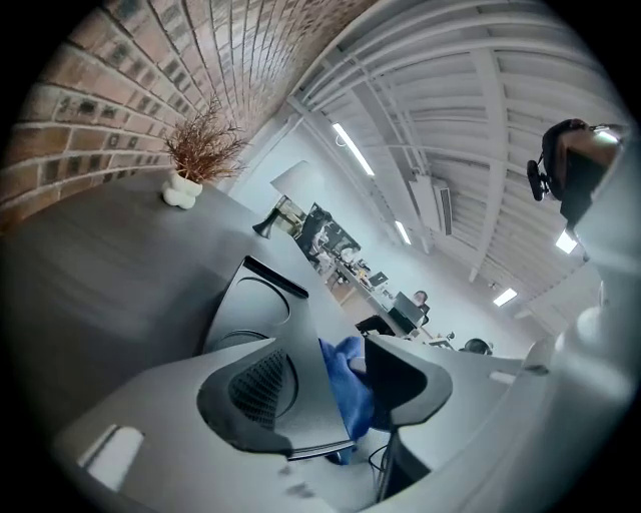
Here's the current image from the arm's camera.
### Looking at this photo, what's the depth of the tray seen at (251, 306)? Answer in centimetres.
The tray seen at (251, 306) is at a depth of 17.1cm.

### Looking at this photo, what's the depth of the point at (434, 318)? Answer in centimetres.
The point at (434, 318) is at a depth of 343.9cm.

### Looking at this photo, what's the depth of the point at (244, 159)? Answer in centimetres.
The point at (244, 159) is at a depth of 254.2cm.

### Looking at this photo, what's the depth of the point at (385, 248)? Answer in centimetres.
The point at (385, 248) is at a depth of 484.5cm.

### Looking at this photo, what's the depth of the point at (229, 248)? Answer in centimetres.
The point at (229, 248) is at a depth of 36.6cm.

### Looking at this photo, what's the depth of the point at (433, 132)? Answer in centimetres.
The point at (433, 132) is at a depth of 141.1cm.

